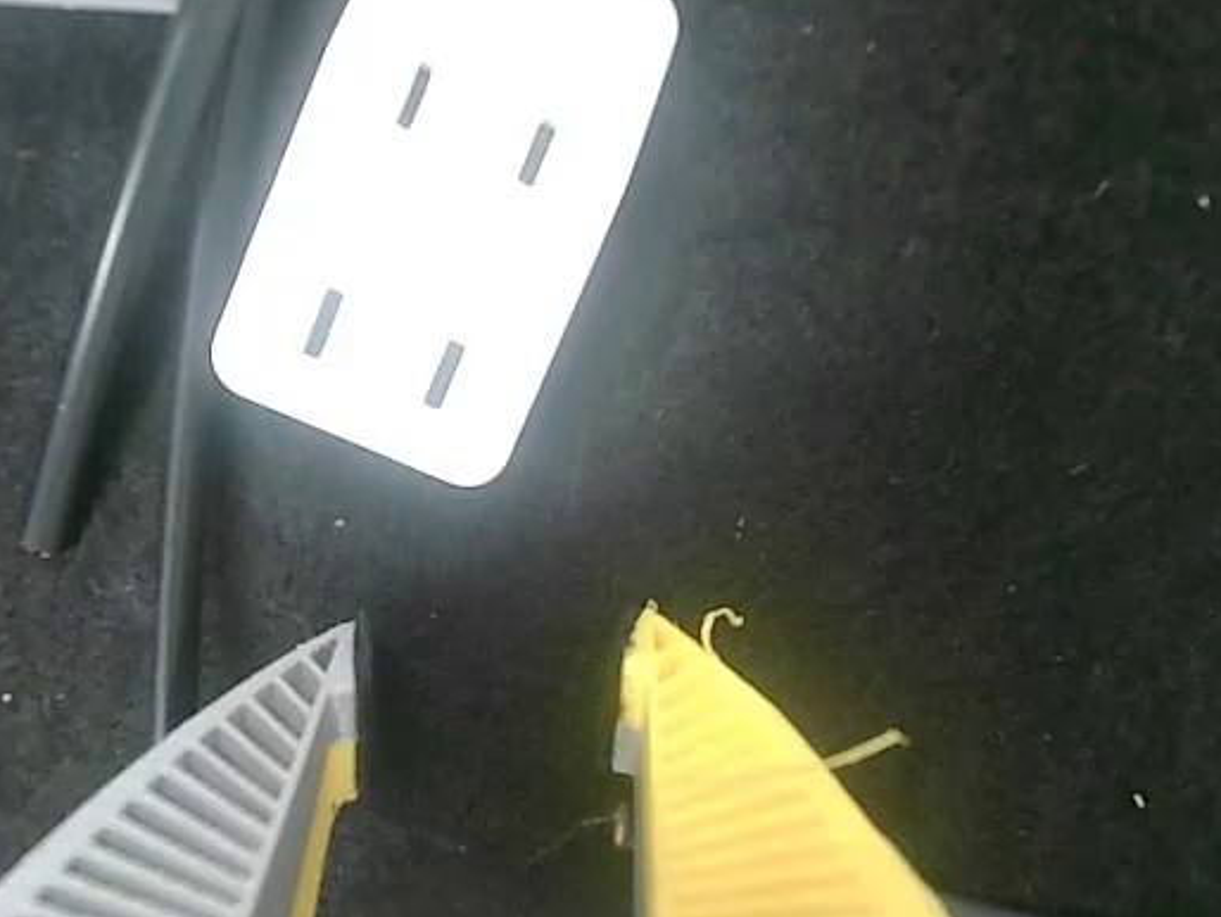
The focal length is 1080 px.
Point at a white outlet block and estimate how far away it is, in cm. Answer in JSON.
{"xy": [447, 217], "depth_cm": 9.7}
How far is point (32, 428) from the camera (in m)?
0.12
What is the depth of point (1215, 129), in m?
0.12
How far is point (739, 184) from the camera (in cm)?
12.1
